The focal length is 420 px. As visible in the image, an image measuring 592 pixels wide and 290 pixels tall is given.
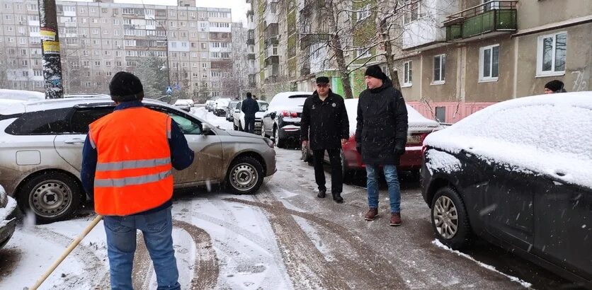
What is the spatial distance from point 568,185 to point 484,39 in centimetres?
1670

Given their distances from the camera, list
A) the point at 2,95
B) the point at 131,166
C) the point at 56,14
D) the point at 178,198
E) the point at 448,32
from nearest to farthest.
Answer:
the point at 131,166 < the point at 178,198 < the point at 56,14 < the point at 2,95 < the point at 448,32

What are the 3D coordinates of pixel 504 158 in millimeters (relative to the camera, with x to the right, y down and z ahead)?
(1726, 114, 3457)

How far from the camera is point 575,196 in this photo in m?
2.75

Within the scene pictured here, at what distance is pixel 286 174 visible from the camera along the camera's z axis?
28.2 feet

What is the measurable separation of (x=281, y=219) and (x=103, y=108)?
9.47ft

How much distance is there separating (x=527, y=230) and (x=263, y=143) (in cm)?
443

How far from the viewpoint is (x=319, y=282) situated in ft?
11.5

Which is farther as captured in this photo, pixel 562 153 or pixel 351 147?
pixel 351 147

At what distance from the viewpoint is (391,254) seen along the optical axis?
414cm

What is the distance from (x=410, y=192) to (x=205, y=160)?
3.33 meters

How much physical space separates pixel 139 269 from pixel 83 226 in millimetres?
1736

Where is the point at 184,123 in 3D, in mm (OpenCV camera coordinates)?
(-1659, -321, 6215)

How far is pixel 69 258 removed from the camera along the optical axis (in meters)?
4.11

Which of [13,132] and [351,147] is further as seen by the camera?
[351,147]

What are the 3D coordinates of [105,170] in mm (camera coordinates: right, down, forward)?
(-1194, 162, 2613)

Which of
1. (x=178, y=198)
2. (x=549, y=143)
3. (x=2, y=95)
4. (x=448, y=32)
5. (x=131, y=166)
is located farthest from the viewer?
(x=448, y=32)

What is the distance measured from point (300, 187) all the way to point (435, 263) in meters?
3.61

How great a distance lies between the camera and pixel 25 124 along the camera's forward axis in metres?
5.25

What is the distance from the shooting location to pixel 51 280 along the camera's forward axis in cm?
360

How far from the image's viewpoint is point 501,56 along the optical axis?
16.8 metres

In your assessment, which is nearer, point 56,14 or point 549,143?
point 549,143

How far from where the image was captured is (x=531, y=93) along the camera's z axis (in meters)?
15.2
